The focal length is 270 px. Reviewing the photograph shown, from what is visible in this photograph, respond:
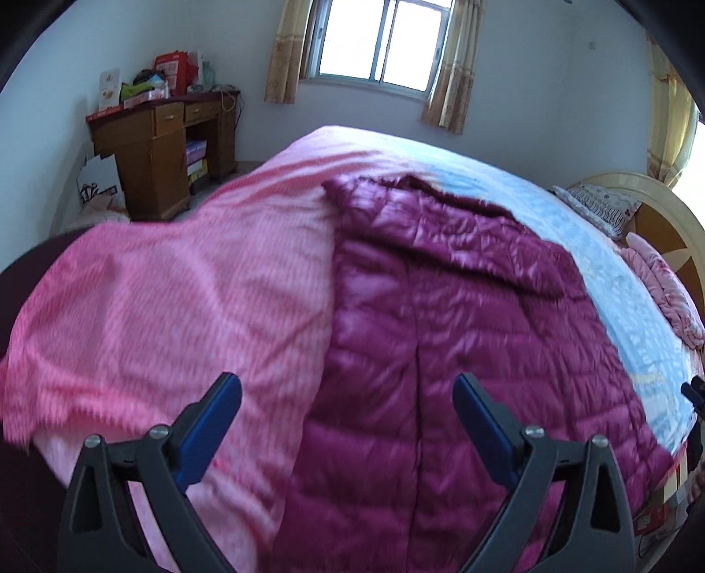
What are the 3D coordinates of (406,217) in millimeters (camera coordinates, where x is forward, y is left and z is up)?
(287, -72, 90)

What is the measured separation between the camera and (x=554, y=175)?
171.5 centimetres

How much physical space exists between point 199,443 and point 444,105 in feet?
7.35

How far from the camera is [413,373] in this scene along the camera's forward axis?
180 mm

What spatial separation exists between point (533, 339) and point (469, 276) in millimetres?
98

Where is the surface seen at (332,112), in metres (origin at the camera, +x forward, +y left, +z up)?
(1.729, 0.071, 1.447)

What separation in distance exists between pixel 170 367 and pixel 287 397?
81mm

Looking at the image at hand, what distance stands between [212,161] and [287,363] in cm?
208.4

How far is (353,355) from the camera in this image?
0.578ft

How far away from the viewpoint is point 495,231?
0.32 m

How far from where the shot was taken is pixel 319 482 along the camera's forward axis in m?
0.13

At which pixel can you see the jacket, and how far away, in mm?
[440,331], 209 mm

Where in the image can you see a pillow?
(594, 206)

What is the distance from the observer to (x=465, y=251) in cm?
27.8

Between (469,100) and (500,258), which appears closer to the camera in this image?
(500,258)

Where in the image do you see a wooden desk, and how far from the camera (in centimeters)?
(162, 146), 100.2 centimeters

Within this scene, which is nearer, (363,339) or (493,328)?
(363,339)

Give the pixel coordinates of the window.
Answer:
(378, 39)

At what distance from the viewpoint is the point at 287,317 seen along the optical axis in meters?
0.21

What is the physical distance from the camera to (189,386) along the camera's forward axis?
14.1 cm

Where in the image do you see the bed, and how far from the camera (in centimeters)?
(176, 300), 18.3 centimeters

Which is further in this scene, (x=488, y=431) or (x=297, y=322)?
(x=297, y=322)
